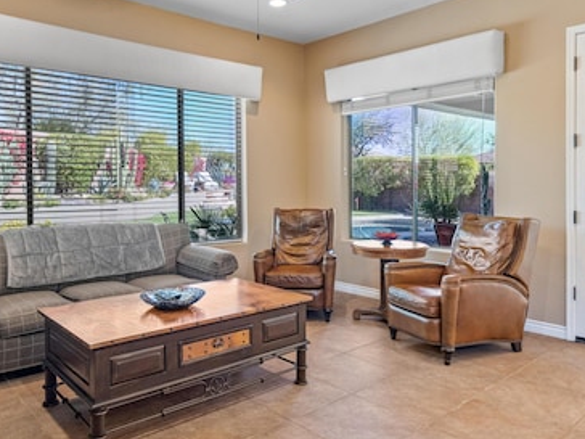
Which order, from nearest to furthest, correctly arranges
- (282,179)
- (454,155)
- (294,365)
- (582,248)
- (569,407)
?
(569,407) → (294,365) → (582,248) → (454,155) → (282,179)

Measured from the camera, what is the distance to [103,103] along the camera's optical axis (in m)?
4.48

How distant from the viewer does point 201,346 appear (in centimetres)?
263

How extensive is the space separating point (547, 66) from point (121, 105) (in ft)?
12.2

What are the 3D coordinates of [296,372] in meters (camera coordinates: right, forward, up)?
(0.02, 3.26, -1.01)

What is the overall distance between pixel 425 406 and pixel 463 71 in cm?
304

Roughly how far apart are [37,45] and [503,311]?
13.7ft

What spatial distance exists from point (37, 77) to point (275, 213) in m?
2.54

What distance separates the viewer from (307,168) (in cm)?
625

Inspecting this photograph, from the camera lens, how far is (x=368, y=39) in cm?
552

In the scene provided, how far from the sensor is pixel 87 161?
4359 millimetres

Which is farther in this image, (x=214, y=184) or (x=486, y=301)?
(x=214, y=184)

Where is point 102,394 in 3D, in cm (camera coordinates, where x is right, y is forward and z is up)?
(-89, 226, -82)

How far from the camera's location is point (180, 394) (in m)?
2.90

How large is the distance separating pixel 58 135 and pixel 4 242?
1.07 metres

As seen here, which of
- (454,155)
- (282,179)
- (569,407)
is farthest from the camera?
(282,179)

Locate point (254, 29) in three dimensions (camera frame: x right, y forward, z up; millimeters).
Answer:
(-433, 5562, 2107)

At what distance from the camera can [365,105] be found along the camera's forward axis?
5596mm

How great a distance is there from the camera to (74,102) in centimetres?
429

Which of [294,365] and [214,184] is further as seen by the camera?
[214,184]

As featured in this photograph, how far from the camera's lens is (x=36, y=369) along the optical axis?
3309 millimetres

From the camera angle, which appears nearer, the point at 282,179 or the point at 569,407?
the point at 569,407

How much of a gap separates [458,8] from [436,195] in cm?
176
